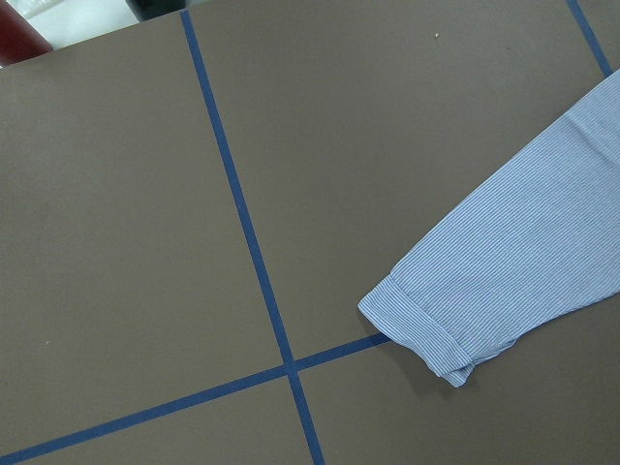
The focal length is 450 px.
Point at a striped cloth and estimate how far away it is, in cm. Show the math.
Pixel: (524, 254)
Opposite edges: (483, 184), (588, 304)
Span in pixels = √((588 − 483)² + (304 − 184)²) = 159 px
Actual span ≈ 14.9 cm
Distance = focal length × actual span ÷ span in pixels = 450 × 14.9 ÷ 159 = 42.2 cm
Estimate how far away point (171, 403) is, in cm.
42.3
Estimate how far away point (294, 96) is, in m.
0.47
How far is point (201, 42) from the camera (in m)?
0.49
